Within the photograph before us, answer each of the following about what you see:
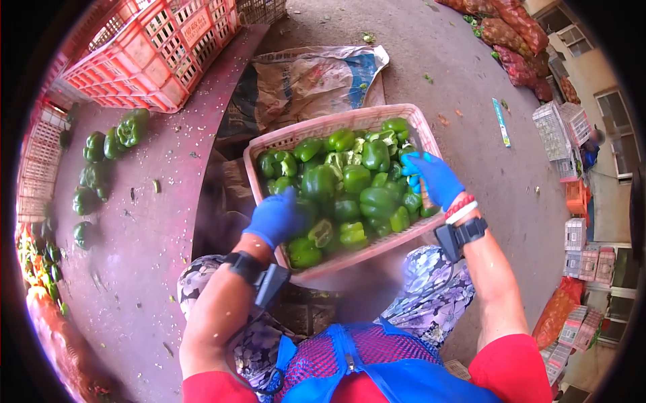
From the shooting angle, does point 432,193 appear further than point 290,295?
No

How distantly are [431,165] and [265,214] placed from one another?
1.020 ft

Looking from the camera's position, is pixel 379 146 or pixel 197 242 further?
pixel 197 242

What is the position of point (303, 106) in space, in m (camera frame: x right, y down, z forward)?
(-0.102, -0.431, 0.737)

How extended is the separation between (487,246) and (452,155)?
0.77m

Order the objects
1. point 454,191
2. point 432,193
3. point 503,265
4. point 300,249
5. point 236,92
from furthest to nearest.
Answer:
point 236,92 → point 300,249 → point 432,193 → point 454,191 → point 503,265

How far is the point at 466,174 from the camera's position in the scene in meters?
0.87

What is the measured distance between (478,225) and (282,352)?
0.38 meters

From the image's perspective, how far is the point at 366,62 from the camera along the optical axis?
0.79 metres

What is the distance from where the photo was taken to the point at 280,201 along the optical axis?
36.2 cm

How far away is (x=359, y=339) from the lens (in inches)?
10.24

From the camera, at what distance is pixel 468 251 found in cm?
29.4

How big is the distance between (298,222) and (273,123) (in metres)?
0.44

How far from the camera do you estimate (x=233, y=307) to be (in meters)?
0.23

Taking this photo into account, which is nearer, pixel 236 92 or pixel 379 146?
pixel 379 146

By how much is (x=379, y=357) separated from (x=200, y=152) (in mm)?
472

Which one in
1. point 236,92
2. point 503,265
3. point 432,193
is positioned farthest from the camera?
point 236,92

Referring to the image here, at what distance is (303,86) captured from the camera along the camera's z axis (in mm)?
735

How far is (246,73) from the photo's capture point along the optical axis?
0.65 metres

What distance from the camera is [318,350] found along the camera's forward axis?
0.24m

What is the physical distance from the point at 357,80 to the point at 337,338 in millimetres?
938

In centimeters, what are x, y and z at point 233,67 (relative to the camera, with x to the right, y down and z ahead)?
(-23.3, -35.9, 36.7)

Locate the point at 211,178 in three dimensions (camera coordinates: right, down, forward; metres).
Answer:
(-0.389, -0.122, 0.594)
